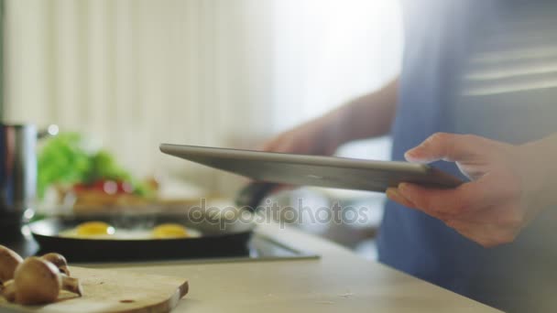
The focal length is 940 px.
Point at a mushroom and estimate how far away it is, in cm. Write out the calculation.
Position in the image: (40, 282)
Edges: (11, 284), (80, 284)
Apparent span = 80 − 11 = 69 px
Physical span ≈ 5.3 cm
Distance from the camera = focal length × physical span ÷ apparent span = 940 × 5.3 ÷ 69 = 72.2 cm
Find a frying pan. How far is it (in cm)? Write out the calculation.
Position in the image: (144, 248)
Edges: (34, 237), (250, 237)
Apparent span = 250 − 34 = 216 px
Physical span ≈ 23.4 cm
Distance from the camera = focal length × physical span ÷ apparent span = 940 × 23.4 ÷ 216 = 101.8 cm
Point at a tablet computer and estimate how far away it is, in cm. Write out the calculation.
Position in the image: (311, 168)
Edges: (160, 149), (460, 182)
Apparent span = √((460 − 160)² + (182 − 149)²) = 302 px
Physical span ≈ 26.6 cm
Distance from the camera = focal length × physical span ÷ apparent span = 940 × 26.6 ÷ 302 = 82.8 cm
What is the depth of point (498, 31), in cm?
111.2
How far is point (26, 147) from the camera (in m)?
1.305
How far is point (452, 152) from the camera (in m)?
0.809
